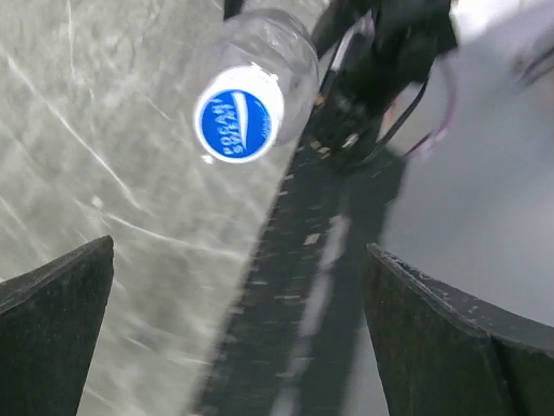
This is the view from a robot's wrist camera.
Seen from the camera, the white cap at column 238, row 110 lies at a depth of 14.2 centimetres.
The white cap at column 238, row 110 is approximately 3.0 centimetres in width.
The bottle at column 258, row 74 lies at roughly 14.4 centimetres from the camera.
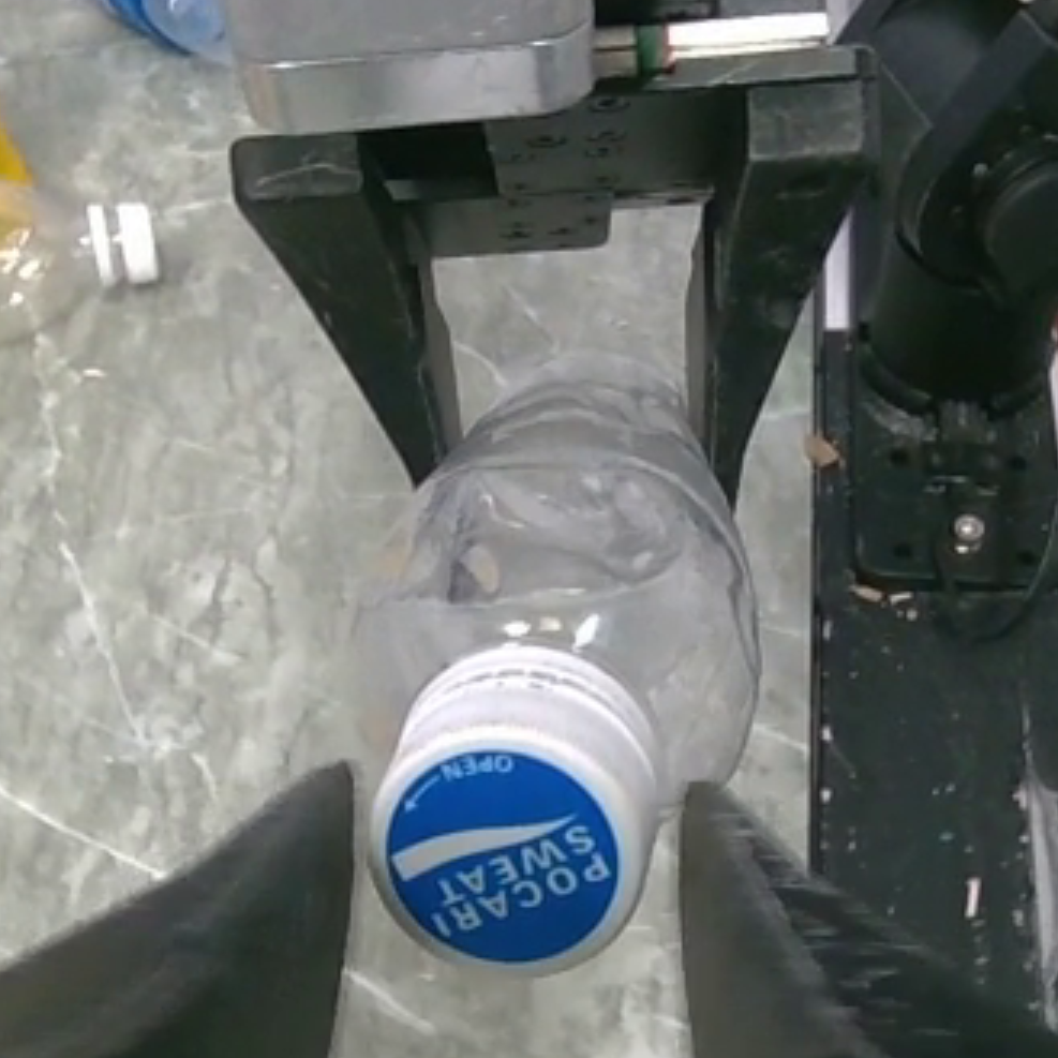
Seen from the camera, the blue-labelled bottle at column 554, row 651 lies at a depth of 14.3 centimetres.
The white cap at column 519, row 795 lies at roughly 12.7 centimetres from the camera.
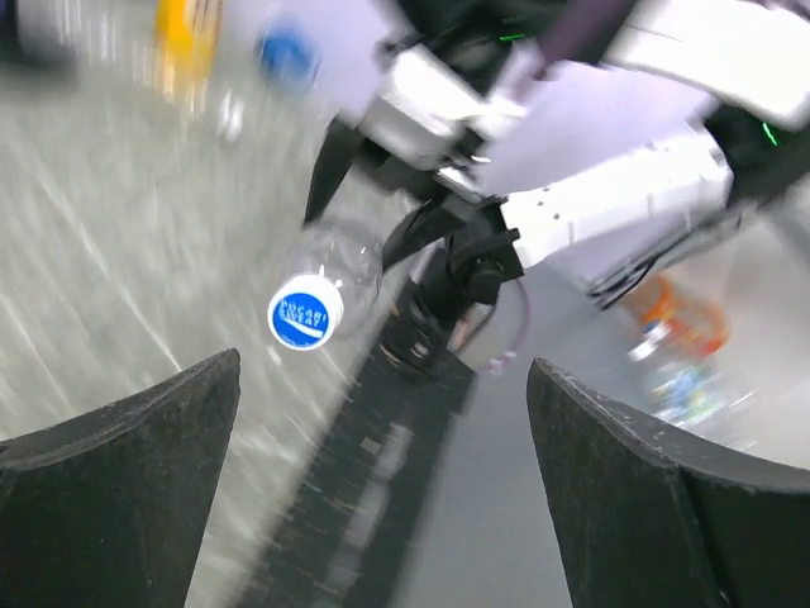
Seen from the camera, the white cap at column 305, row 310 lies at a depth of 20.7 centimetres.
